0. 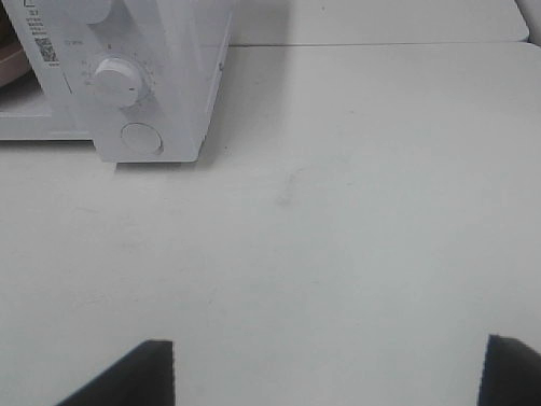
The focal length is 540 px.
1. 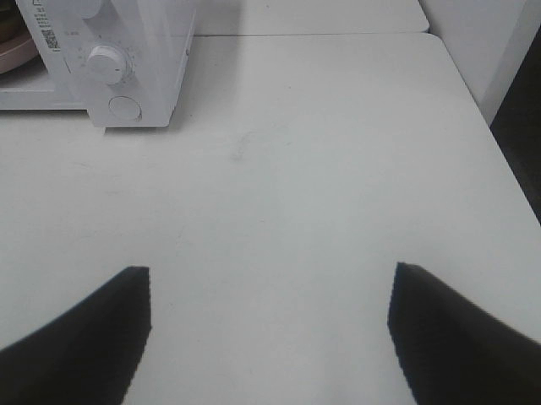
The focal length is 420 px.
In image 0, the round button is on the left.
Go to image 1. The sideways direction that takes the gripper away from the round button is right.
